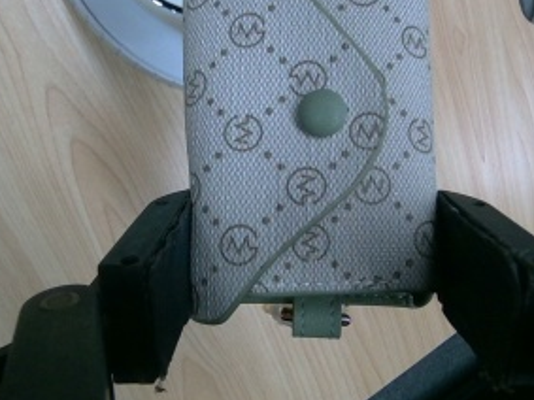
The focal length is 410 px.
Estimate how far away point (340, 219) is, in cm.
8.2
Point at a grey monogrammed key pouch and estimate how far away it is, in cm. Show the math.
Pixel: (312, 210)
Edges: (189, 144), (430, 134)
Size in the image = √((430 − 189)² + (144 − 134)²) = 241 px
True size ≈ 5.0 cm
Depth = focal length × true size ÷ size in the image = 410 × 5.0 ÷ 241 = 8.5 cm
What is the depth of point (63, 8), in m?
0.203
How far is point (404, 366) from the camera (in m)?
0.335
